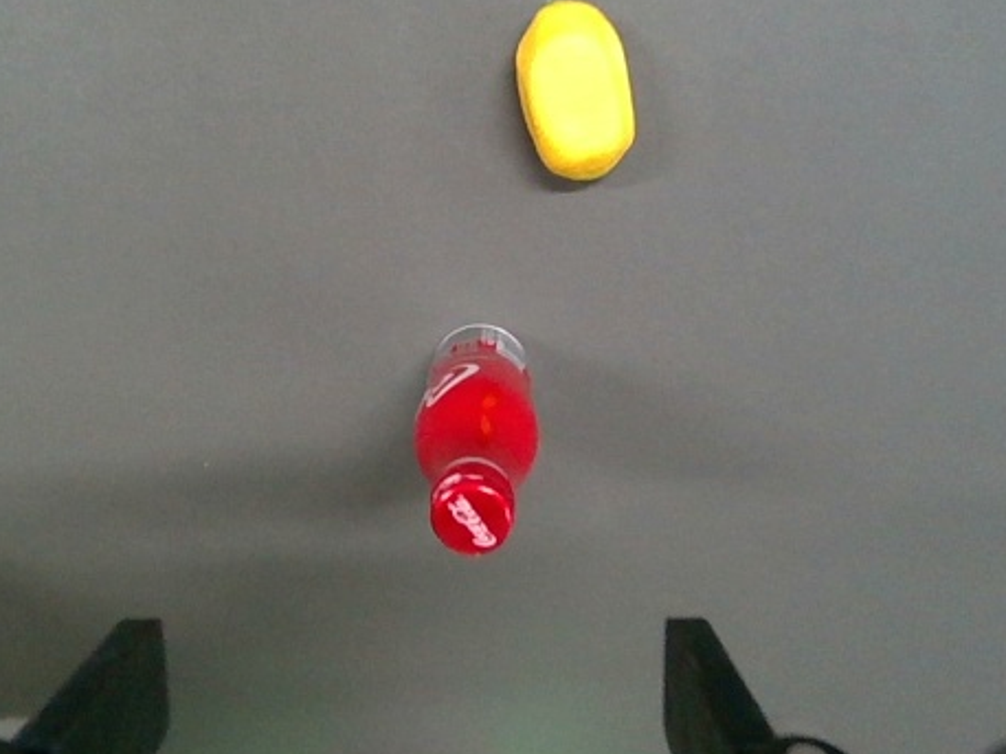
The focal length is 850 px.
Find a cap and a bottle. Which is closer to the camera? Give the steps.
Cap: at (475, 497), depth ≈ 27.4 cm
Bottle: at (475, 429), depth ≈ 31.1 cm
Compare the depths: 27.4 < 31.1
Closer to the camera: cap
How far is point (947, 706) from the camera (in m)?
0.500
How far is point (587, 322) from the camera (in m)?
0.451
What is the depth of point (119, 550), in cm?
48.5
